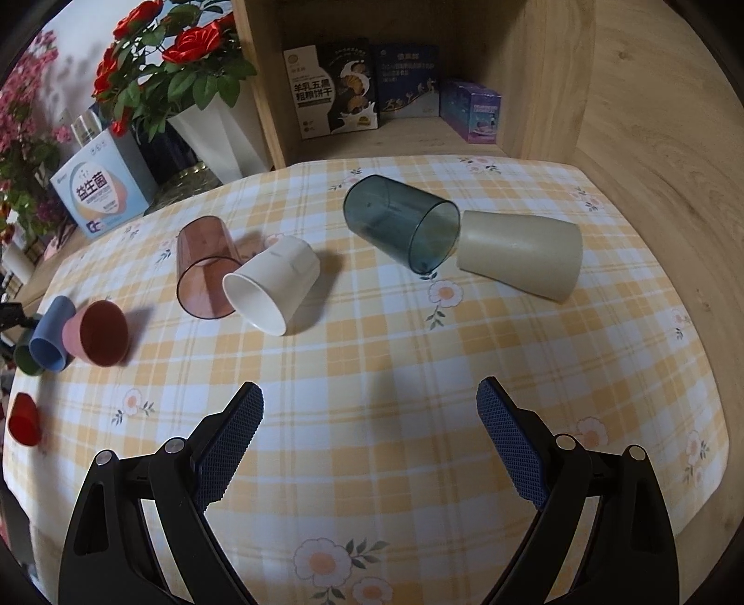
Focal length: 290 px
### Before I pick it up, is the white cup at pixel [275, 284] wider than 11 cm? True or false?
False

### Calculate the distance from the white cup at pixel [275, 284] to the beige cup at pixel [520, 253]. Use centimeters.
About 18.8 cm

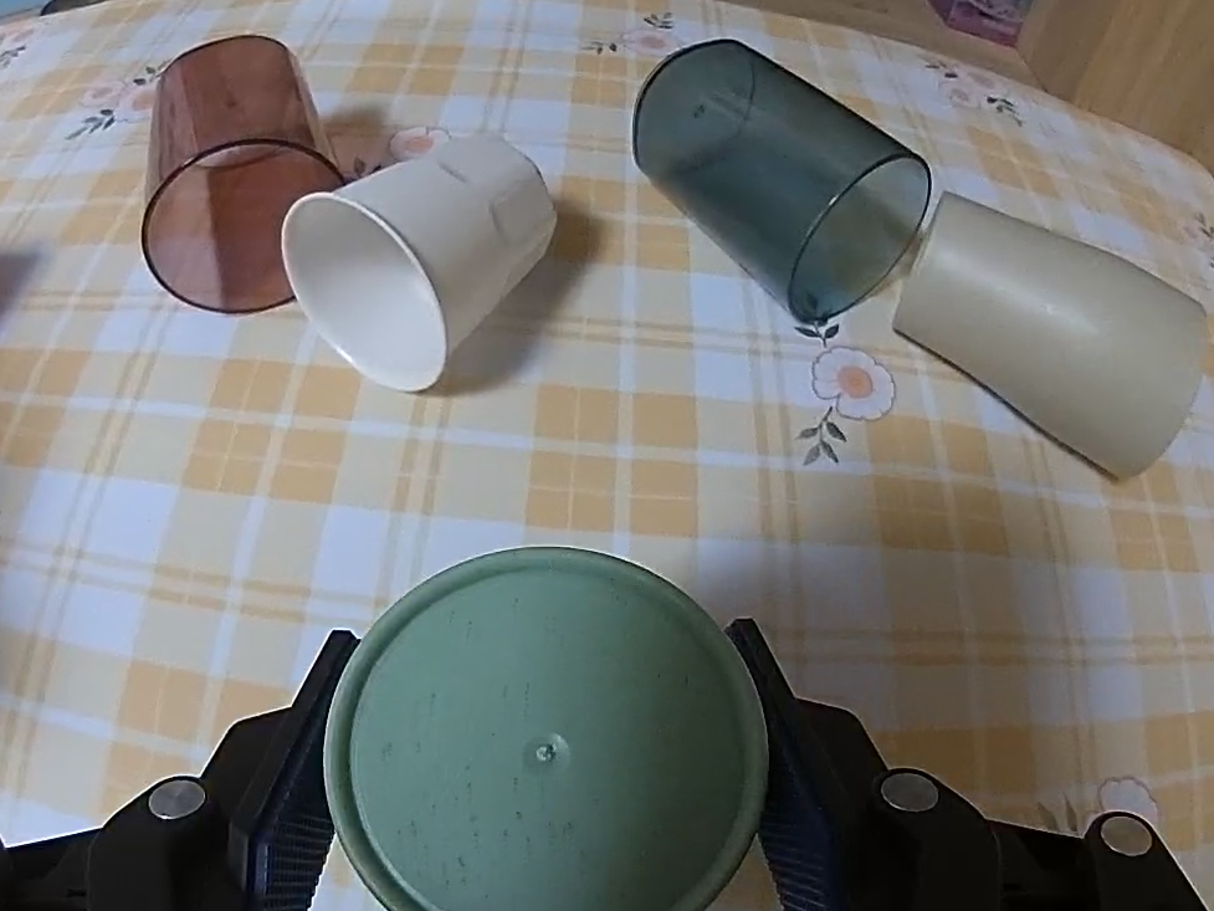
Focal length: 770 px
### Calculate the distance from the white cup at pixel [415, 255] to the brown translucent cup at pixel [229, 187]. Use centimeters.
About 7.0 cm

